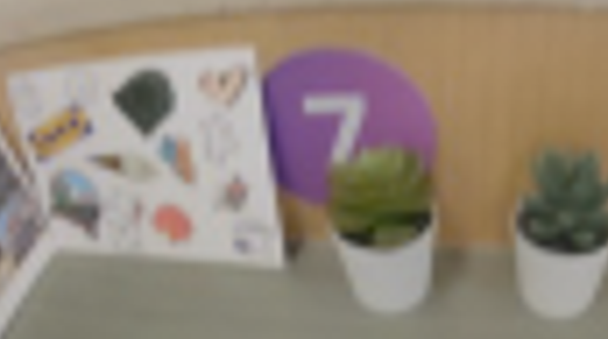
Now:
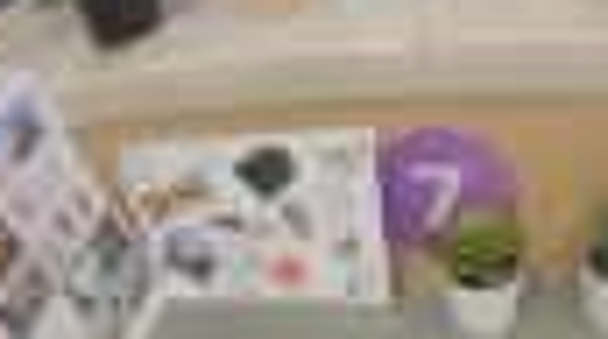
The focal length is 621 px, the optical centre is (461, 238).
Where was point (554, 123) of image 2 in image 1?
[477, 42]
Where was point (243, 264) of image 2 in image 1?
[128, 212]
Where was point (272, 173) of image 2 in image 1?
[151, 102]
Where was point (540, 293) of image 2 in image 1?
[464, 266]
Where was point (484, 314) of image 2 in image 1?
[385, 285]
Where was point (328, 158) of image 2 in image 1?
[208, 84]
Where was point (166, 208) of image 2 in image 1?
[51, 144]
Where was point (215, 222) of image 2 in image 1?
[98, 161]
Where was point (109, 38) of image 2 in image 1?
out of view
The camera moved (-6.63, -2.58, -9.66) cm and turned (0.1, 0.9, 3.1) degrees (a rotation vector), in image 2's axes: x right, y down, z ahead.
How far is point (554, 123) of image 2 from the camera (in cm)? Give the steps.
In image 1: (477, 42)
Lens distortion: too large to triangulate
Depth ≈ 41.9 cm
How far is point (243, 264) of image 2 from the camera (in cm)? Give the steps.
In image 1: (128, 212)
Lens distortion: too large to triangulate
Depth ≈ 49.6 cm
